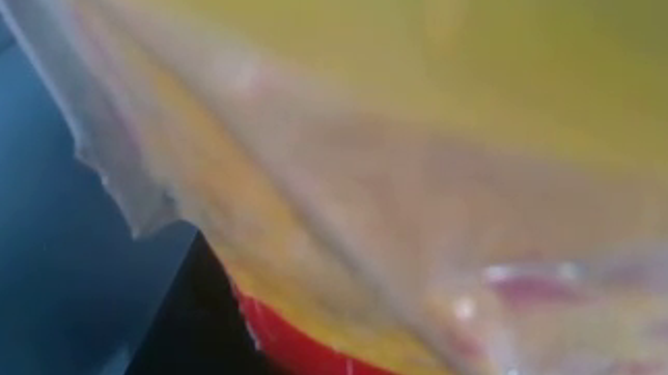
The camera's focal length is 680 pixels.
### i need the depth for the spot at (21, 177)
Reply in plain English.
About 287 millimetres.

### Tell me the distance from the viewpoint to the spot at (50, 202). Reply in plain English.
Looks like 283 millimetres.

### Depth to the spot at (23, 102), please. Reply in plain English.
Maybe 305 millimetres.

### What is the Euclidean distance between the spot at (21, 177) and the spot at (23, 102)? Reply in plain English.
Estimated: 39 millimetres.

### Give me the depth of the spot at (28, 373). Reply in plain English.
Estimated at 252 millimetres.

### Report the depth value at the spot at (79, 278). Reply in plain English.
About 269 millimetres.

